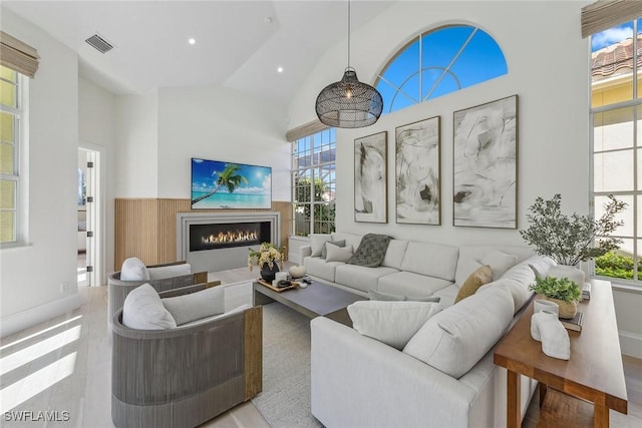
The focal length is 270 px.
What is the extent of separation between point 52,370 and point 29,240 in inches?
67.9

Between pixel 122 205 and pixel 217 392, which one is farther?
pixel 122 205

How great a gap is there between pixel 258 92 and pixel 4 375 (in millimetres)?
5610

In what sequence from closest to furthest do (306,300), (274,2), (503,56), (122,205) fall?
(306,300) < (503,56) < (274,2) < (122,205)

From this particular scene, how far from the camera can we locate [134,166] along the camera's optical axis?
15.9 ft

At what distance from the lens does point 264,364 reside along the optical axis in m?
2.31

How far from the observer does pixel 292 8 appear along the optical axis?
4141 mm

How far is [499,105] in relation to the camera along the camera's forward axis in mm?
3201

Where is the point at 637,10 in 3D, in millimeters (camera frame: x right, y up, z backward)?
(2820, 1814, -2373)

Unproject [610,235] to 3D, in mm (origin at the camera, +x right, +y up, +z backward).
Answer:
(2903, -211, -2672)

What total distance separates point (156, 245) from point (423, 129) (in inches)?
190

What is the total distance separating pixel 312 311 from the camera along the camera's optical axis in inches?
97.0

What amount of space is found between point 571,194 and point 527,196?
1.22 feet

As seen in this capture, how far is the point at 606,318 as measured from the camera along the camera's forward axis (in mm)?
1458

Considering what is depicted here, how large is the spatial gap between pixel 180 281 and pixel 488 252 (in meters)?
3.35

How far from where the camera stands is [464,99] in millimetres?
3512

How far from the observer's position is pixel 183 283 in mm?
2678

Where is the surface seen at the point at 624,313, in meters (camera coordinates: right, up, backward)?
(2.86, -0.94, -2.51)

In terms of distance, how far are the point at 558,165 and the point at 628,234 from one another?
88 centimetres

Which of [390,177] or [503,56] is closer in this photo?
[503,56]

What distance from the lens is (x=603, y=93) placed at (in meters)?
2.67

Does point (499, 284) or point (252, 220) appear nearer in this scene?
point (499, 284)

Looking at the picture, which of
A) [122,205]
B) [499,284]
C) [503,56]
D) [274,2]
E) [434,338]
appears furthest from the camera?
[122,205]
